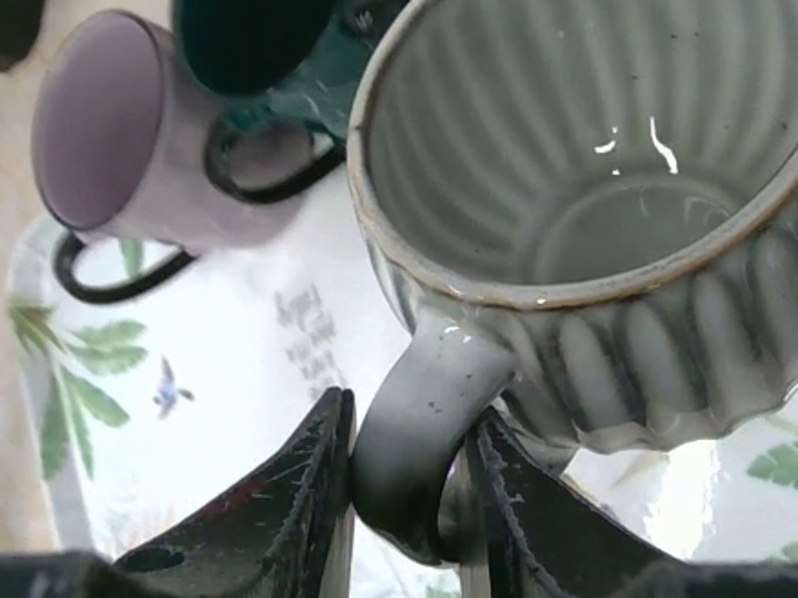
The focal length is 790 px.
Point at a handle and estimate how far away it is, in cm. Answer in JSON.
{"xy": [455, 371], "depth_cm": 12.4}
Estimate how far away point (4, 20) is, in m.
0.483
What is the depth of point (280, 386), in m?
0.370
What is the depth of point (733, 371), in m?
0.131
